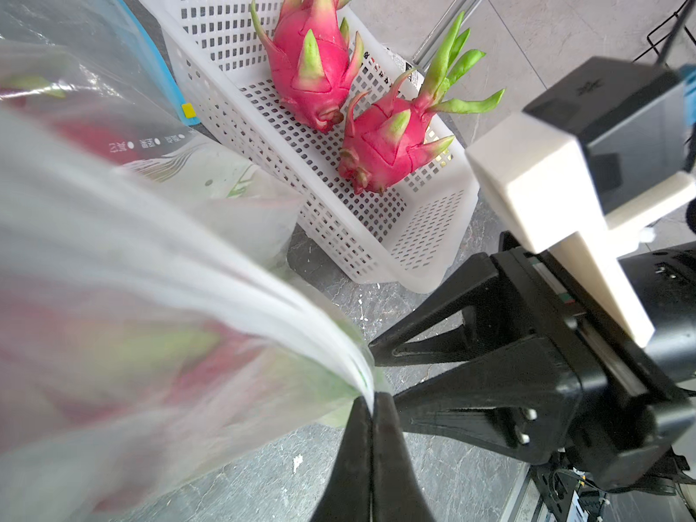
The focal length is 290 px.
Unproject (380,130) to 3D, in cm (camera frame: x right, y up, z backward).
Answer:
(3.9, 14.1, -32.9)

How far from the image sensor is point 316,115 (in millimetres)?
354

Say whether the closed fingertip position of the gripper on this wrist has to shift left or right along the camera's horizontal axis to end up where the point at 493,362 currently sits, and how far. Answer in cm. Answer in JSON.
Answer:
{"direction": "right", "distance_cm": 4.9}

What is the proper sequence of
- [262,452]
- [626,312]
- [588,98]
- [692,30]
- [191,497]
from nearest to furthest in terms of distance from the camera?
[588,98], [626,312], [191,497], [262,452], [692,30]

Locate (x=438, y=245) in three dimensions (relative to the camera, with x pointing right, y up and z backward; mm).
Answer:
(99, 17, -311)

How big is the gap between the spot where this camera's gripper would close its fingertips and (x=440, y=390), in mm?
39

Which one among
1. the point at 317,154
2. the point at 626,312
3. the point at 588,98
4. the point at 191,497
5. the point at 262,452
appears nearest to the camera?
the point at 588,98

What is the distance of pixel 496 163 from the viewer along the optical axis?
8.0 centimetres

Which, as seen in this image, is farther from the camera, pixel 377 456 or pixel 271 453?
pixel 271 453

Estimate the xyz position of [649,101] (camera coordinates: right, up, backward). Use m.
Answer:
(0.073, 0.036, -0.063)

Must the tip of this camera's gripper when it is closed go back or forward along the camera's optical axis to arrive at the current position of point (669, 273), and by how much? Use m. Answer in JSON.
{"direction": "forward", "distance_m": 0.020}

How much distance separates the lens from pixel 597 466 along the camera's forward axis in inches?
4.10

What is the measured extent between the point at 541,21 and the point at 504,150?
0.745 meters

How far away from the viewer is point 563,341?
10.3cm

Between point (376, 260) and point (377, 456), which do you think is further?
point (376, 260)

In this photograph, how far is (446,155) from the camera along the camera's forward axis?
0.415 m

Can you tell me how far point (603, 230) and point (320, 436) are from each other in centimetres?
26.9

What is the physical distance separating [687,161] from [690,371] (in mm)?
92

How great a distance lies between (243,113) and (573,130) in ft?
0.735

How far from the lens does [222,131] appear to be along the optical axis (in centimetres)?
29.0

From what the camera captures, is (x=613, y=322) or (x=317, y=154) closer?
(x=613, y=322)

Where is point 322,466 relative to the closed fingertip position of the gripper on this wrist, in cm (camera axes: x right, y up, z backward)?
(-2.9, -12.2, -16.9)

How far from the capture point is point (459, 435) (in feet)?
0.431

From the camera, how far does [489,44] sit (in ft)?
2.122

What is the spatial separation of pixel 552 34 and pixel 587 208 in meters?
0.735

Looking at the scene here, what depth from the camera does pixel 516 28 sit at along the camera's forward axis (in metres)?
0.597

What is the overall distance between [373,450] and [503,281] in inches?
3.87
